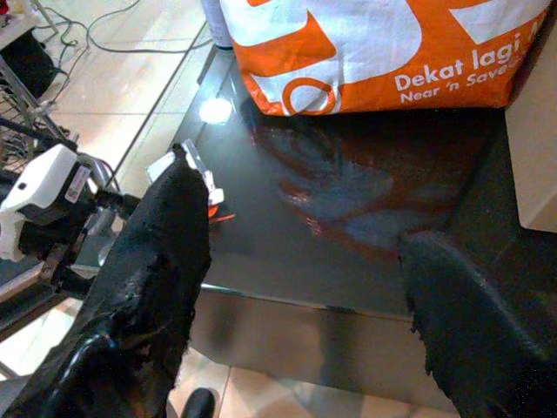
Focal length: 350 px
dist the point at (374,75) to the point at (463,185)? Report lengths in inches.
Close to 5.1 inches.
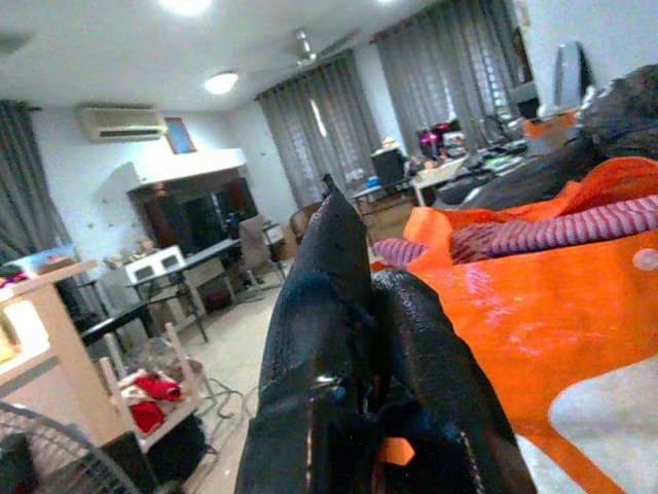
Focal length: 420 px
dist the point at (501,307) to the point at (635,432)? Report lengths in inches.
Close to 3.8 inches.
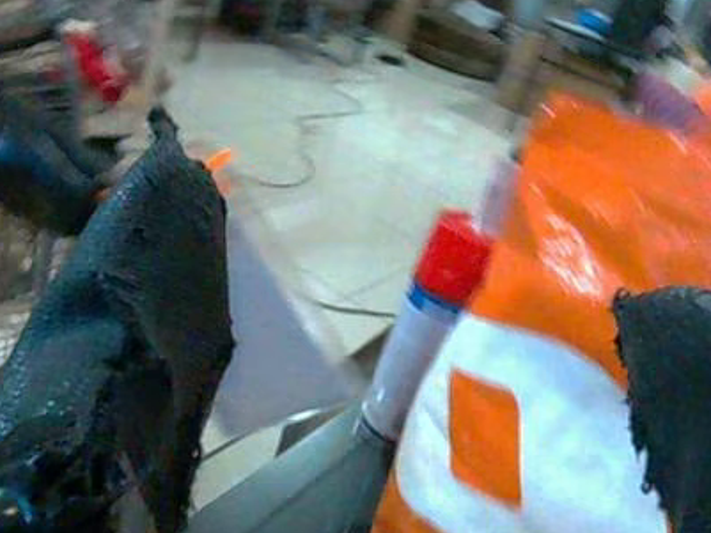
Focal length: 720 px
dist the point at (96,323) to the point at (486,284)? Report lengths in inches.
Close to 13.5 inches.
